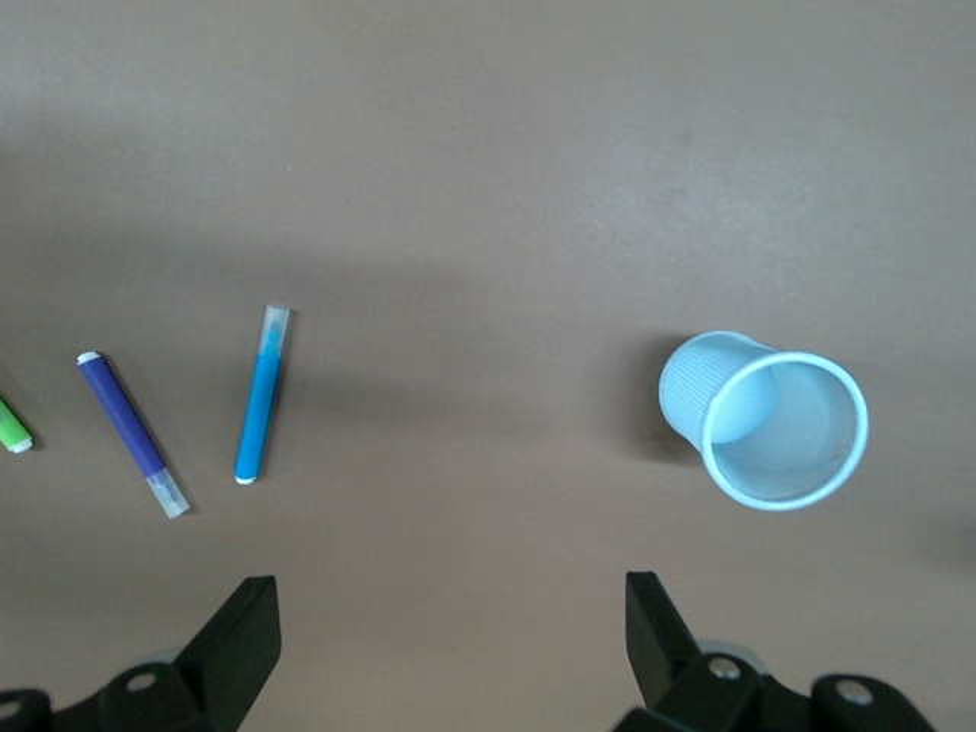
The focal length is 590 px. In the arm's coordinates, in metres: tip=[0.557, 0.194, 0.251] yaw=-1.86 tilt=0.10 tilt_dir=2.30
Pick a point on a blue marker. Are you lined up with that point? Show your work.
Blue marker: pixel (276, 316)
Spot straight below the gripper: (491, 381)
Error right in the image: about -0.147 m
Error up in the image: about 0.046 m
Image right, in the arm's axes = (cos(yaw), sin(yaw)) = (cos(-1.86), sin(-1.86)) = (-0.285, -0.958)
Image up, in the arm's axes = (-sin(yaw), cos(yaw)) = (0.958, -0.285)
Move = error right * image right + error up * image up = -0.147 * (-0.285, -0.958) + 0.046 * (0.958, -0.285) = (0.086, 0.128) m
Goal = tip + move = (0.557, 0.194) + (0.086, 0.128) = (0.643, 0.322) m
Length of the move = sqrt(0.086^2 + 0.128^2) = 0.154 m
Lined up (within 0.02 m)? 0.154 >= 0.02, so no
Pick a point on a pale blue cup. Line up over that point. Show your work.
Pale blue cup: pixel (773, 420)
Spot straight below the gripper: (491, 381)
Error right in the image: about 0.193 m
Error up in the image: about -0.024 m
Image right, in the arm's axes = (cos(yaw), sin(yaw)) = (cos(-1.86), sin(-1.86)) = (-0.285, -0.958)
Image up, in the arm's axes = (-sin(yaw), cos(yaw)) = (0.958, -0.285)
Move = error right * image right + error up * image up = 0.193 * (-0.285, -0.958) + (-0.024) * (0.958, -0.285) = (-0.078, -0.178) m
Goal = tip + move = (0.557, 0.194) + (-0.078, -0.178) = (0.479, 0.016) m
Length of the move = sqrt((-0.078)^2 + (-0.178)^2) = 0.194 m
Lined up already (within 0.02 m)? 0.194 >= 0.02, so no
